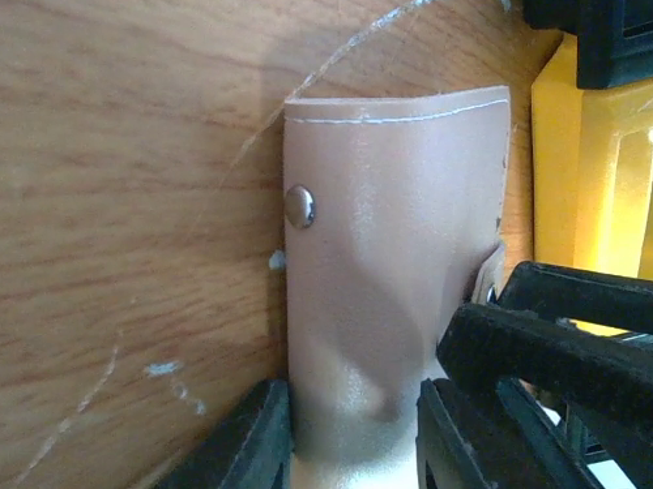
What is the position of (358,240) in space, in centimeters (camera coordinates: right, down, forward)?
(0.5, -0.1, 8.7)

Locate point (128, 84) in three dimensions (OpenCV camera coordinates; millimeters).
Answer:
(-24, -20, 63)

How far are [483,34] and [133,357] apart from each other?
128 millimetres

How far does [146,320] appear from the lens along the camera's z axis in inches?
2.85

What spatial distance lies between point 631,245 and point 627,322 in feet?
0.318

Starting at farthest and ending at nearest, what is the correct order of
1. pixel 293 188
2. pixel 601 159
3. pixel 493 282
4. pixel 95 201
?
pixel 601 159, pixel 493 282, pixel 293 188, pixel 95 201

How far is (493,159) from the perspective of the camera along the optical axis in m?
0.124

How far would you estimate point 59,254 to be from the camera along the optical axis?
61 mm

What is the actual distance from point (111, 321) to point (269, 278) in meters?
0.030

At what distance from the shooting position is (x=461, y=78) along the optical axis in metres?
0.138

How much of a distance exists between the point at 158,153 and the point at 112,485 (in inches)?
1.86

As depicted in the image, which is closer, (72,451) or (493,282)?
(72,451)

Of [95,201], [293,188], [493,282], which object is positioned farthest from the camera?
[493,282]

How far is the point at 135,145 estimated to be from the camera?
6.5 cm

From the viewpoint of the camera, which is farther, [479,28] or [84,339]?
[479,28]

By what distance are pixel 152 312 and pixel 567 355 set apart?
0.218 ft

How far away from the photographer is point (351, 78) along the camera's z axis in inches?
3.87

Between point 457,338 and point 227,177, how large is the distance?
0.056 meters

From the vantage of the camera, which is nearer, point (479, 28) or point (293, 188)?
point (293, 188)

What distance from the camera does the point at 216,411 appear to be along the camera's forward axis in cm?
8.8

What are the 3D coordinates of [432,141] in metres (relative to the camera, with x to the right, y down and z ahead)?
(0.020, -0.019, 0.092)

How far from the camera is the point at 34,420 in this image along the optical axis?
6.3 cm

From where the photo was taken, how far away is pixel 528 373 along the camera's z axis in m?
0.091
